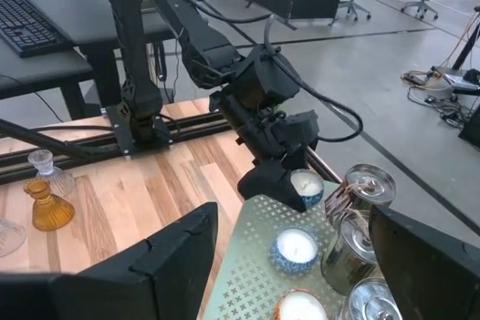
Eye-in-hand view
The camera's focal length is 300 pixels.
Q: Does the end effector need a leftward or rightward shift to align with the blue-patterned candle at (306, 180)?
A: Looks like right.
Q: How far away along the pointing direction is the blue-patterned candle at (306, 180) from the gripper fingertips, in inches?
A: Around 12.7 in forward.
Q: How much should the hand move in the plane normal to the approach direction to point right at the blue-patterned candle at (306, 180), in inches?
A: The gripper should go 1.9 in right and 5.0 in down.
